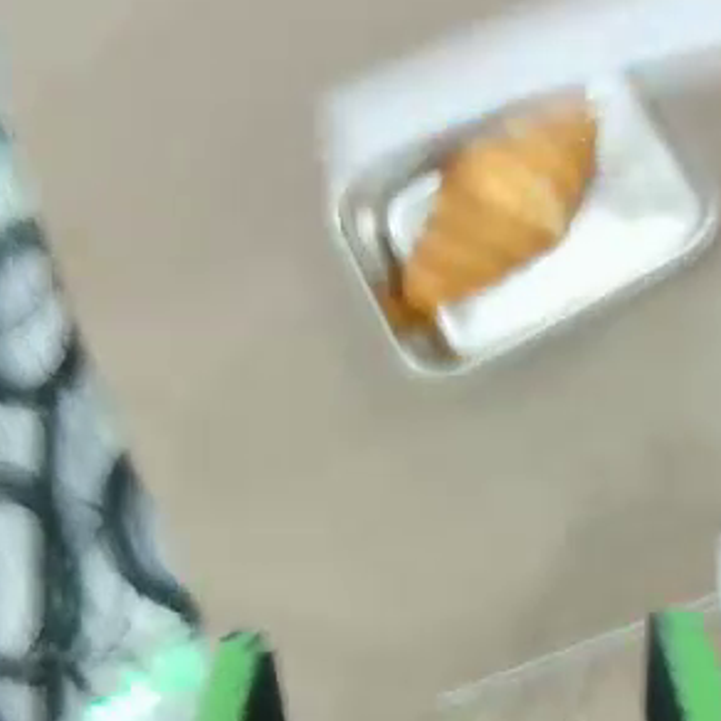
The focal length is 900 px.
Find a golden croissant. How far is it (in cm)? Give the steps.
Location: (512, 188)
Edges: (407, 258), (596, 140)
Size in the image = sqrt((596 - 407)^2 + (258 - 140)^2) = 223 px
Real size: about 12.5 cm
Depth = focal length * real size / size in the image = 900 * 12.5 / 223 = 50.4 cm
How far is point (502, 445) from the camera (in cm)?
51.1
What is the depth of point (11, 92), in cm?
61.9
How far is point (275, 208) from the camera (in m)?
0.551
